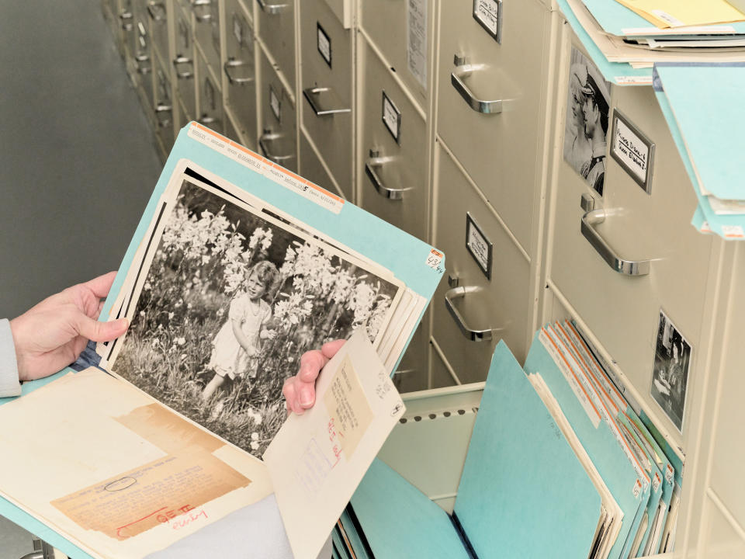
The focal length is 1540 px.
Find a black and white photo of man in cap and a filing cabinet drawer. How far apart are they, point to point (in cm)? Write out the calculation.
Black and white photo of man in cap: at (586, 121), depth ≈ 146.9 cm
Filing cabinet drawer: at (632, 241), depth ≈ 140.5 cm
Offset in the image plane ≈ 12.1 cm
Depth offset = 146.9 - 140.5 = 6.4 cm
Total distance = sqrt(offset in the image plane^2 + depth offset^2) = sqrt(12.1^2 + 6.4^2) = 13.7 cm
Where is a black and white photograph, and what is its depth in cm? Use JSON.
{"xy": [240, 311], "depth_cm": 154.8}
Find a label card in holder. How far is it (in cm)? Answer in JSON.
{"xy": [632, 151], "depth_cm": 137.7}
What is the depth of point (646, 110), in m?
1.348
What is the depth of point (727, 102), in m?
1.201
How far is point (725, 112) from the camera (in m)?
1.192
